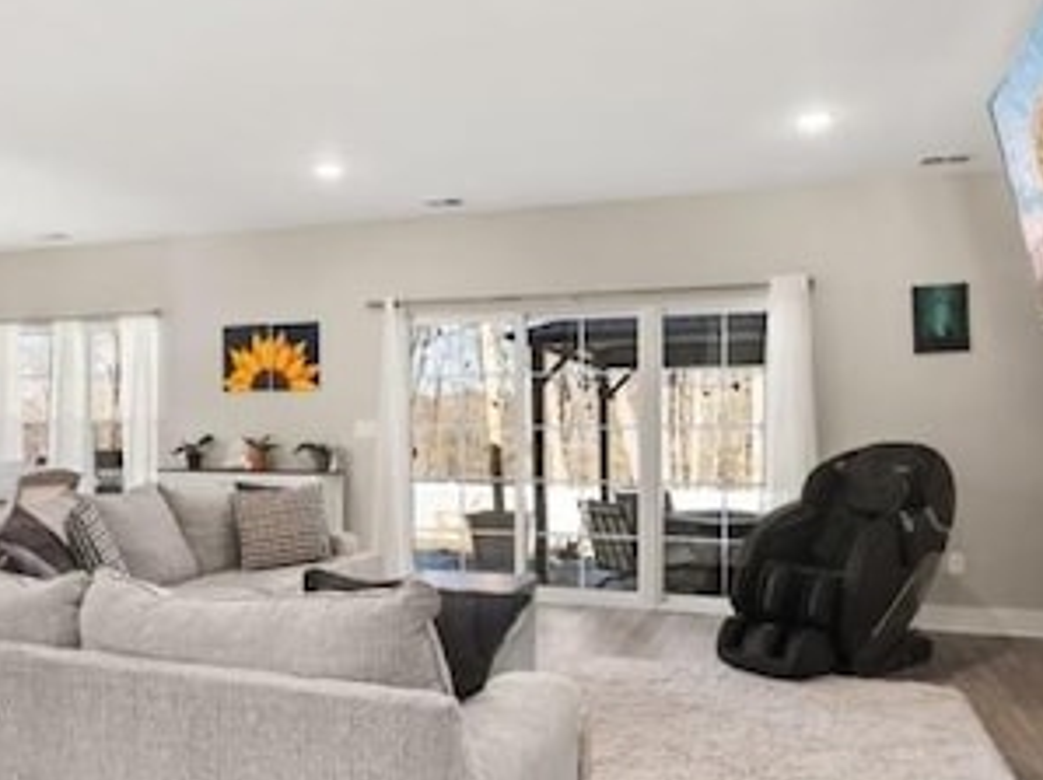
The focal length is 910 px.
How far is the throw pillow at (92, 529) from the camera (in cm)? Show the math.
Edge pixels: (76, 495), (118, 573)
True size ≈ 37.8 cm
Size in the image = √((118 - 76)² + (573 - 495)²) = 89 px
Depth = focal length × true size / size in the image = 910 × 37.8 / 89 = 386.5 cm
